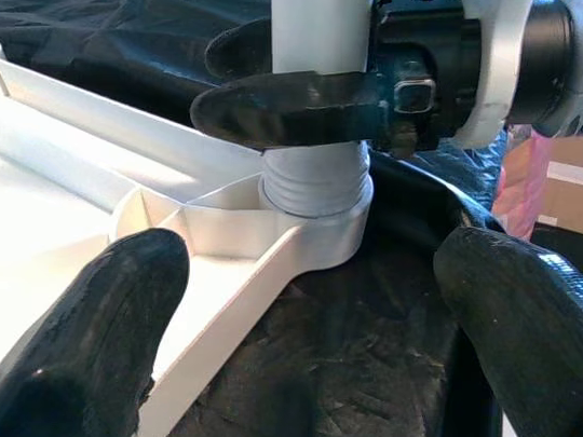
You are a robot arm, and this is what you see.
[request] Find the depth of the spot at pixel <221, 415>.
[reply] The camera depth at the spot at pixel <221, 415> is 17.3 centimeters.
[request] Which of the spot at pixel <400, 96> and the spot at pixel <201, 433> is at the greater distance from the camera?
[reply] Between the spot at pixel <400, 96> and the spot at pixel <201, 433>, the more distant from the lens is the spot at pixel <201, 433>.
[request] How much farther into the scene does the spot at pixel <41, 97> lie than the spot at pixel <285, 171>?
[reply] In this image, the spot at pixel <41, 97> is behind the spot at pixel <285, 171> by roughly 10.2 centimeters.
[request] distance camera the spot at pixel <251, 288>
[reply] The spot at pixel <251, 288> lies at roughly 18.3 centimeters from the camera.
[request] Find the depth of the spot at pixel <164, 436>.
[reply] The spot at pixel <164, 436> has a depth from the camera of 16.5 centimeters.
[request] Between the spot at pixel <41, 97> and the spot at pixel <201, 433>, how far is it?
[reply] The spot at pixel <201, 433> and the spot at pixel <41, 97> sit about 25.8 centimeters from each other.
